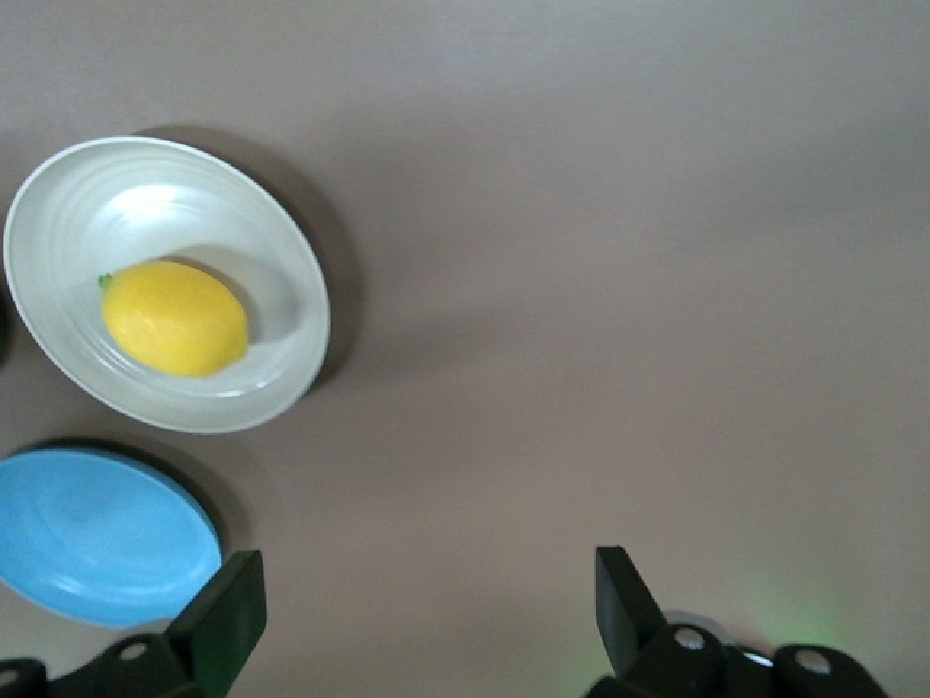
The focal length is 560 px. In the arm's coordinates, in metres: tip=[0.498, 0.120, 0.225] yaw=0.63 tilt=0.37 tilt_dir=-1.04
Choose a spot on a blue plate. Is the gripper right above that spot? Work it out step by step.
Blue plate: at (102, 535)
Where the gripper would land: (461, 278)
Gap right in the image ≈ -0.311 m
Gap up in the image ≈ -0.231 m
Image right, in the arm's axes = (cos(yaw), sin(yaw)) = (cos(0.63), sin(0.63)) = (0.808, 0.589)
Image up, in the arm's axes = (-sin(yaw), cos(yaw)) = (-0.589, 0.808)
Move = gap right × image right + gap up × image up = -0.311 × (0.808, 0.589) + (-0.231) × (-0.589, 0.808) = (-0.115, -0.370) m
Goal = tip + move = (0.498, 0.120) + (-0.115, -0.370) = (0.383, -0.250) m
Distance to move = √((-0.115)² + (-0.370)²) = 0.387 m
Lined up (within 0.02 m)? 0.387 ≥ 0.02, so no
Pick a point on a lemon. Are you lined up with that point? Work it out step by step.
Lemon: at (175, 317)
Where the gripper would land: (461, 278)
Gap right in the image ≈ -0.160 m
Gap up in the image ≈ -0.001 m
Image right, in the arm's axes = (cos(yaw), sin(yaw)) = (cos(0.63), sin(0.63)) = (0.808, 0.589)
Image up, in the arm's axes = (-sin(yaw), cos(yaw)) = (-0.589, 0.808)
Move = gap right × image right + gap up × image up = -0.160 × (0.808, 0.589) + (-0.001) × (-0.589, 0.808) = (-0.129, -0.095) m
Goal = tip + move = (0.498, 0.120) + (-0.129, -0.095) = (0.369, 0.025) m
Distance to move = √((-0.129)² + (-0.095)²) = 0.160 m
Lined up (within 0.02 m)? 0.160 ≥ 0.02, so no
